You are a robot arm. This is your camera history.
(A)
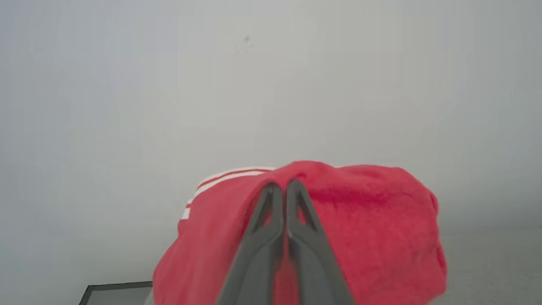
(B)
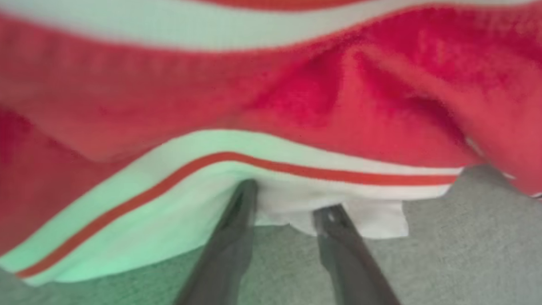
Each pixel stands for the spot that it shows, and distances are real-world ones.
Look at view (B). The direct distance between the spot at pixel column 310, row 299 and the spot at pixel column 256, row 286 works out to 0.022 meters.
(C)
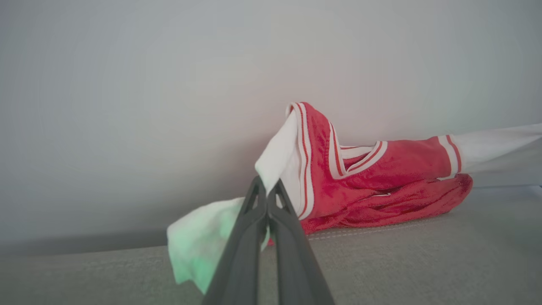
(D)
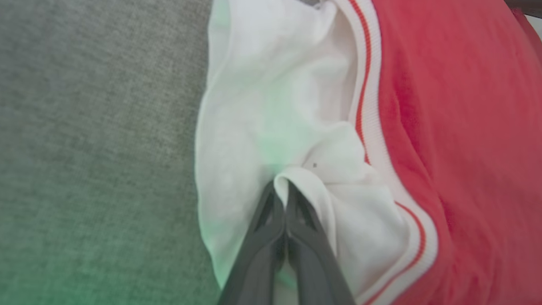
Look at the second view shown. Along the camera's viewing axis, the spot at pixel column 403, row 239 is 0.105 meters out.
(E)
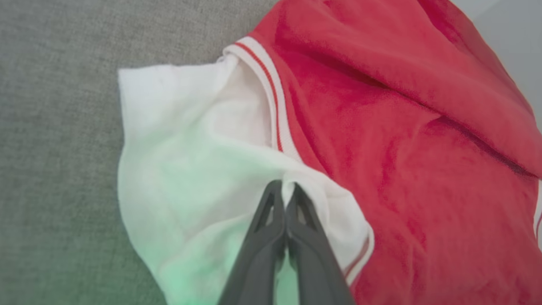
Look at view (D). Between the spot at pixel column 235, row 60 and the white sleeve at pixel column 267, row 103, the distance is 0.017 meters.
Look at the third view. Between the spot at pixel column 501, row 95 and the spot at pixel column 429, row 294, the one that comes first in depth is the spot at pixel column 429, row 294.
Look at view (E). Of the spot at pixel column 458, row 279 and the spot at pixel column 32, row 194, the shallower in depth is the spot at pixel column 32, row 194.
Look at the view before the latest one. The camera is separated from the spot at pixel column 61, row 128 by 0.074 meters.
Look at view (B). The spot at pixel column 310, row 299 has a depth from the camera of 0.101 meters.
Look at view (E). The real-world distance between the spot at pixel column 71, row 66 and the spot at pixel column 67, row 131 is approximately 0.027 meters.
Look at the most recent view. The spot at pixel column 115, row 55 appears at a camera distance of 0.120 meters.
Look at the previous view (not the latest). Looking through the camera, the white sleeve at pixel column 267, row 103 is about 0.093 meters away.
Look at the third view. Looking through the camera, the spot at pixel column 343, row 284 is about 0.169 meters away.
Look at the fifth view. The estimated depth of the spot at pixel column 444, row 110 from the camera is 0.188 meters.
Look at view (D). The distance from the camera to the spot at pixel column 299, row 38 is 0.092 meters.
